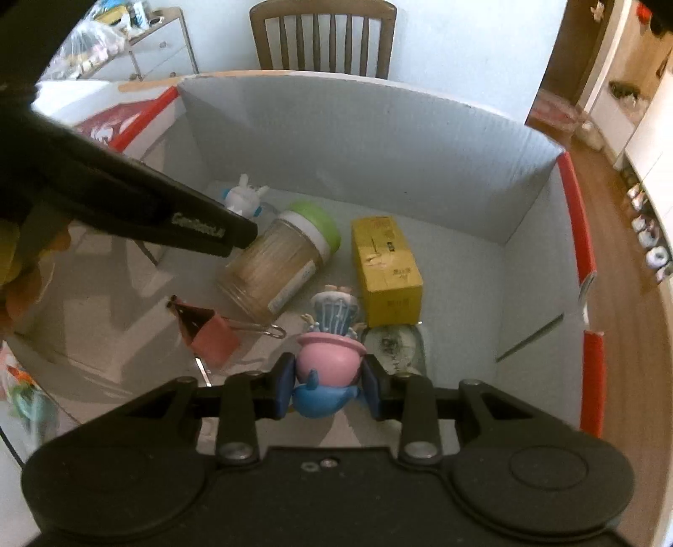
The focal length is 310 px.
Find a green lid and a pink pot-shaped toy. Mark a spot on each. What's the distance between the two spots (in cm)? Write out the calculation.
Green lid: at (314, 213), depth ≈ 19.6 cm
Pink pot-shaped toy: at (335, 356), depth ≈ 13.1 cm
Difference in the image plane ≈ 7.7 cm
Depth difference = 19.6 - 13.1 = 6.5 cm
Total distance = sqrt(difference in the image plane^2 + depth difference^2) = sqrt(7.7^2 + 6.5^2) = 10.1 cm
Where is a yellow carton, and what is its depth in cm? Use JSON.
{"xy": [391, 283], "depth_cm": 16.6}
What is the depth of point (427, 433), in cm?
6.2
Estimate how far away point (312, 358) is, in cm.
13.1
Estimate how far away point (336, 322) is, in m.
0.155
